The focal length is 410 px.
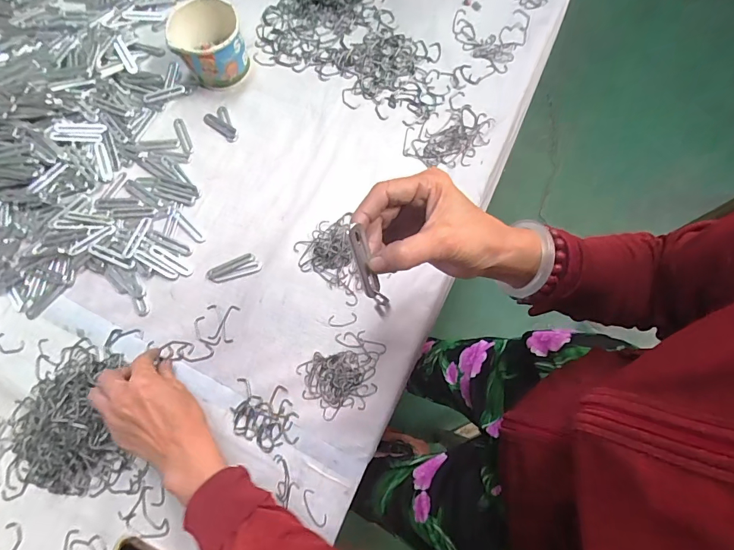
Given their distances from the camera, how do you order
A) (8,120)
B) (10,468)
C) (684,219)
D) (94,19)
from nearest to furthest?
(10,468) < (8,120) < (94,19) < (684,219)

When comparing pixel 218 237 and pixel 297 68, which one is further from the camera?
pixel 297 68

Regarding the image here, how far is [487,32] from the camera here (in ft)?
1.971

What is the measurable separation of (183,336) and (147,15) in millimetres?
494

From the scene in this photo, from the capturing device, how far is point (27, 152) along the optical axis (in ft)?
1.678

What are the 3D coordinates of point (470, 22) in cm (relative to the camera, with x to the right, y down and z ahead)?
(15.4, -37.8, 60.6)

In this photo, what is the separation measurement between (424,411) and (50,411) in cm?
92.9

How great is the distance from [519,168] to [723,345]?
1.540 m

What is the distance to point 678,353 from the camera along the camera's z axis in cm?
24.1

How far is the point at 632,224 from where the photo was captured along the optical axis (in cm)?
168.8

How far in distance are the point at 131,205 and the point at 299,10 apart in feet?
1.243

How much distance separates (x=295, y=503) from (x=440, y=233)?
1.066ft

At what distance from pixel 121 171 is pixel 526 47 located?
1.961 feet

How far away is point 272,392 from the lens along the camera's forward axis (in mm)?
449

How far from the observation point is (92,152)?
0.534 meters

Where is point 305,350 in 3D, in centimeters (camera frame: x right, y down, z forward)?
(-7.0, 8.6, 46.3)

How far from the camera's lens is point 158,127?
557mm

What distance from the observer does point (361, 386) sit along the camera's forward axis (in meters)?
0.448

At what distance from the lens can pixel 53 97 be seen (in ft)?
1.744

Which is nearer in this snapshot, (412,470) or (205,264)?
(205,264)

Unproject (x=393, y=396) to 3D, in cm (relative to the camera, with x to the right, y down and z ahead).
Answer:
(2.9, 13.4, 44.9)

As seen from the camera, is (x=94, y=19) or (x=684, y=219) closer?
(x=94, y=19)

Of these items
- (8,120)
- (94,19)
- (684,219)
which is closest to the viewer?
(8,120)
